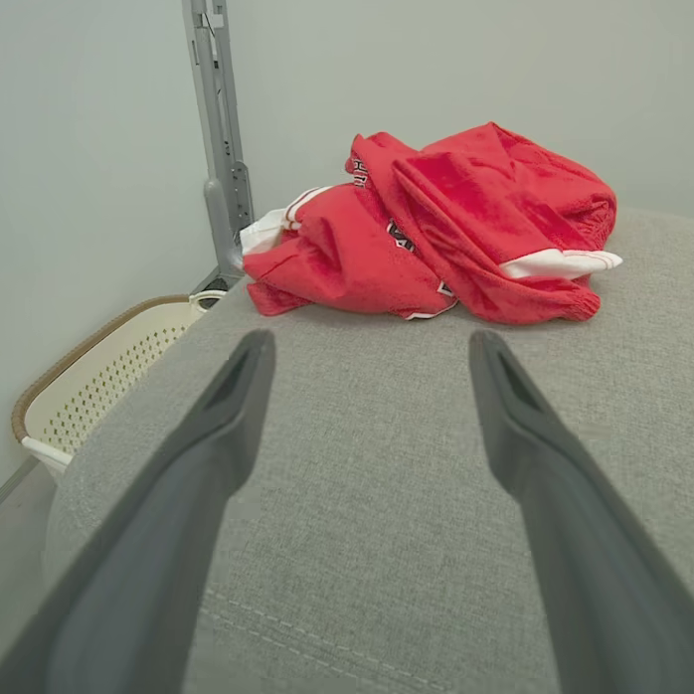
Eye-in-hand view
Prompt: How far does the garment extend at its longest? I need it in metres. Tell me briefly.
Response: Looks like 0.280 m.

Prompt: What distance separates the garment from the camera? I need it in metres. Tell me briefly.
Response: Maybe 0.316 m.

